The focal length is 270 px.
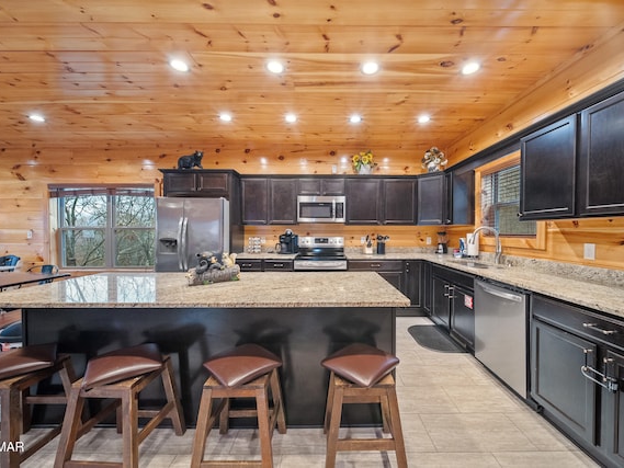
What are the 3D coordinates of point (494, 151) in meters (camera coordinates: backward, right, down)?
(-2.79, 1.94, -0.87)

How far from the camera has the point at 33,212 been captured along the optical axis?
15.6 feet

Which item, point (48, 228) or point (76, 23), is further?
point (48, 228)

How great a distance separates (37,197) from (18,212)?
1.29ft

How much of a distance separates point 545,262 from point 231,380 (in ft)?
9.11

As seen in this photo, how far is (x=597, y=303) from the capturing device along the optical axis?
1371 mm

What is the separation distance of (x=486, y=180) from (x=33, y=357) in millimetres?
4460

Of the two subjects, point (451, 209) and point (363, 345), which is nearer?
point (363, 345)

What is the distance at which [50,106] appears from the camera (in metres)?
3.27

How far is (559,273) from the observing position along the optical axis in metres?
2.22

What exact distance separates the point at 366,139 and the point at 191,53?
2689mm

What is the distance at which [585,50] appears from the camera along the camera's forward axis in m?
2.02

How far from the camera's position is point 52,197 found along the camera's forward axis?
477 centimetres

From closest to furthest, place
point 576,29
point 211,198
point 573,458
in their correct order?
point 573,458
point 576,29
point 211,198

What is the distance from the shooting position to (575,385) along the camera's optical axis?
4.95ft

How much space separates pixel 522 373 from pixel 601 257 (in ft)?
3.49

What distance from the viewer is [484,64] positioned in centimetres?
222

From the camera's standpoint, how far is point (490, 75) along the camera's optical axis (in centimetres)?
239

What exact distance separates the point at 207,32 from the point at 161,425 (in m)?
2.71

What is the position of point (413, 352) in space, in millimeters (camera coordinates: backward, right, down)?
(-2866, 1106, 1276)

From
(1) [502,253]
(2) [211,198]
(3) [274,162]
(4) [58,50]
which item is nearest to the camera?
(4) [58,50]

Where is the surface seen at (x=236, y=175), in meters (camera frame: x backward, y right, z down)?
(-4.19, -1.14, -0.88)

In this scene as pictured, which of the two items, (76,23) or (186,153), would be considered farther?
(186,153)
